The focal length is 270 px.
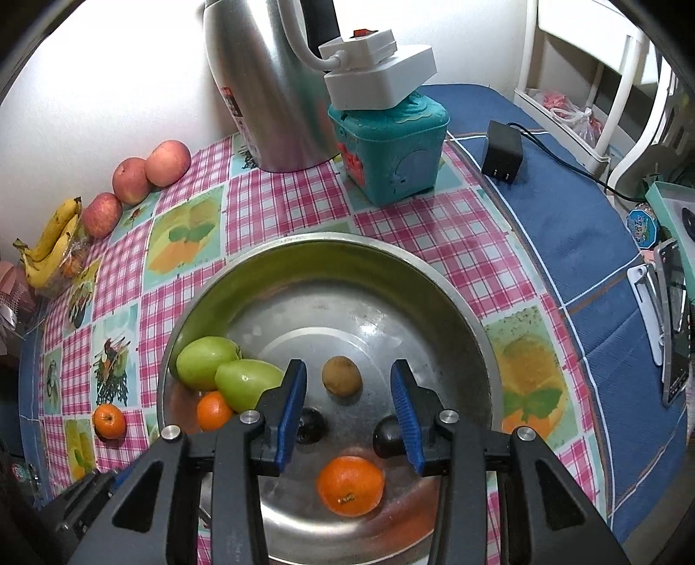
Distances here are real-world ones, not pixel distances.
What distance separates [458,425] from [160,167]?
0.42 m

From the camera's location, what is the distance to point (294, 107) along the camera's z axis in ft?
0.66

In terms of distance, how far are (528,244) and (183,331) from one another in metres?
0.29

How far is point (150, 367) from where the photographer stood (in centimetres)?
20.1

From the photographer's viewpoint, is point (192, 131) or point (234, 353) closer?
point (234, 353)

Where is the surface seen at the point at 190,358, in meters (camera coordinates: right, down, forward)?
(-0.107, 0.041, 0.157)

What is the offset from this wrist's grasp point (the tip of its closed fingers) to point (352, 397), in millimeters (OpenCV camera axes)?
(3, 30, 41)

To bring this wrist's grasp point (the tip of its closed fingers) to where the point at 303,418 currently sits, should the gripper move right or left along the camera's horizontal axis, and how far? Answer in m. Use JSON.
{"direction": "left", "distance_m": 0.027}

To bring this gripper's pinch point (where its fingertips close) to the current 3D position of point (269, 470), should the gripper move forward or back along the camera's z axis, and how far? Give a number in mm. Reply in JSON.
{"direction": "back", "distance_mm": 66}

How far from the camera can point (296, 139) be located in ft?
0.76

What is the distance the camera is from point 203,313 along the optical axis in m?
0.18

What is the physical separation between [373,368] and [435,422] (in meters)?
0.10

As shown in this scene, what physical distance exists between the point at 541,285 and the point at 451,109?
28.3 cm

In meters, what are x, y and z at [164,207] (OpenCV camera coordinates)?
(-0.248, -0.124, 0.286)

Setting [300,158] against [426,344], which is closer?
[426,344]

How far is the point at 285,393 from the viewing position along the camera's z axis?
3.67 inches

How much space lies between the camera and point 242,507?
42 millimetres

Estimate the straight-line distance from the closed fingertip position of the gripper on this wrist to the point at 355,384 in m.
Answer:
0.03

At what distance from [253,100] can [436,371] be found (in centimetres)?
27.3

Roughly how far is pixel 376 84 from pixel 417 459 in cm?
19.0

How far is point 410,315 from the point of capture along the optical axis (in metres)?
0.18

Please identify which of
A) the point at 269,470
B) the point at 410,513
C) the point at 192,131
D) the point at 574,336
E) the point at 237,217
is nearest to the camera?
the point at 269,470

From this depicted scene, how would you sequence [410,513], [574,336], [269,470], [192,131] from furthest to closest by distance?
1. [192,131]
2. [574,336]
3. [410,513]
4. [269,470]

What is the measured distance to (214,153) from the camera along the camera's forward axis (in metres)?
0.32

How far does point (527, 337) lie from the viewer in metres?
0.16

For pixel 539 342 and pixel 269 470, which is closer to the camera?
pixel 269 470

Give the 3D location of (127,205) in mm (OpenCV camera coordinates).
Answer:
(-359, -154, 306)
